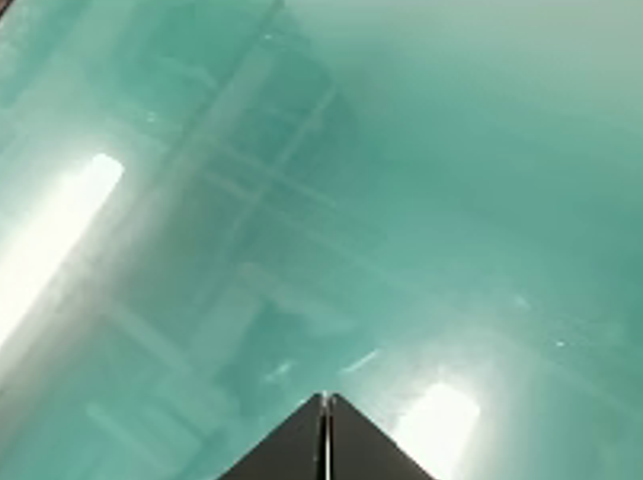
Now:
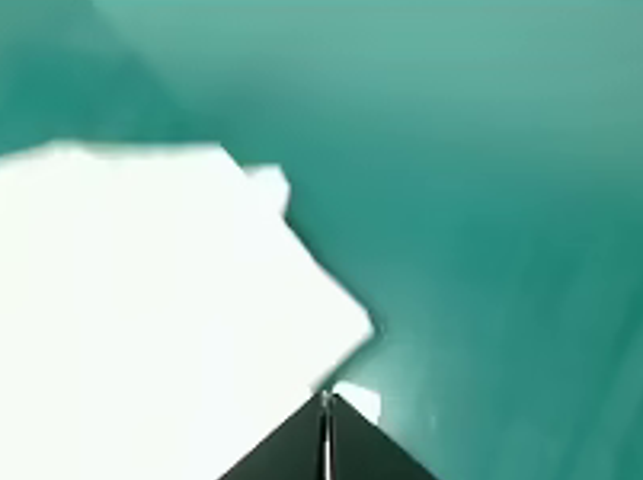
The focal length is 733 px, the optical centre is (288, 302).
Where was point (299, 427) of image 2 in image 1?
on the gripper
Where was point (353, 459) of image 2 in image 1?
on the gripper
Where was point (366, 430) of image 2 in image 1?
on the gripper
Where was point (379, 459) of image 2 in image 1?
on the gripper
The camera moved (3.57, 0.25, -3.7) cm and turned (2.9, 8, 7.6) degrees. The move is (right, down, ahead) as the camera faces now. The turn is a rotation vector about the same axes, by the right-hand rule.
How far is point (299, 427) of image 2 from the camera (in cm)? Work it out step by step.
Same point in image 1: it moves with the camera, so can't triangulate
Estimated depth ≈ 14.5 cm
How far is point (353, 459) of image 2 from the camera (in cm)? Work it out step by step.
Same point in image 1: it moves with the camera, so can't triangulate
Estimated depth ≈ 12.9 cm
